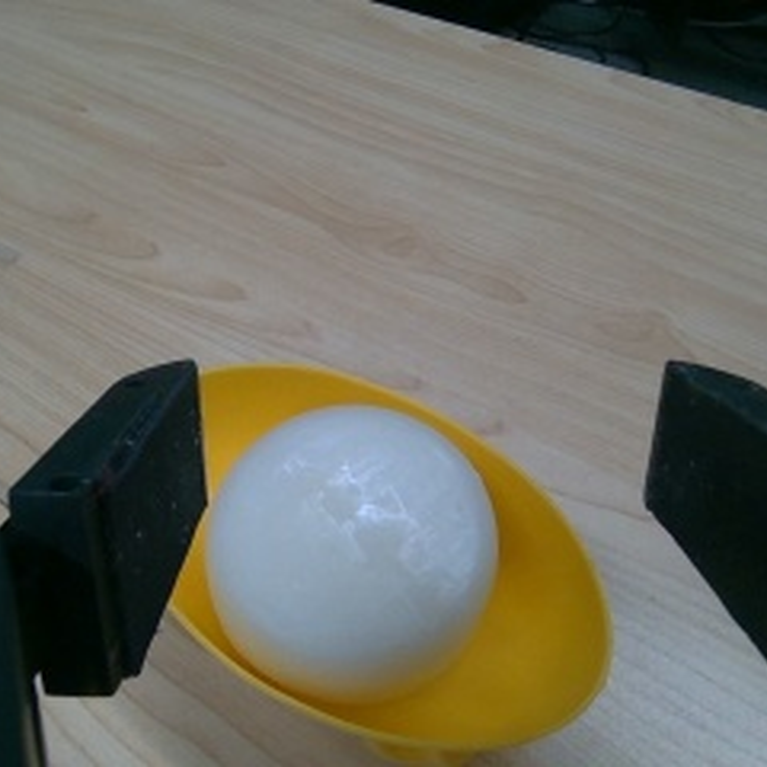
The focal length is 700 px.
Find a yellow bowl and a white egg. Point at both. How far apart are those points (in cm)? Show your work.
Yellow bowl: at (522, 679), depth ≈ 14.8 cm
White egg: at (353, 532), depth ≈ 14.4 cm
Offset in the image plane ≈ 4.9 cm
Depth offset = 14.8 − 14.4 = 0.4 cm
Straight-line distance = √(offset in the image plane² + depth offset²) = √(4.9² + 0.4²) = 4.9 cm
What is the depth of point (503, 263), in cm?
28.6
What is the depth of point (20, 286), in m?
0.29
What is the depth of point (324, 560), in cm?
14.2
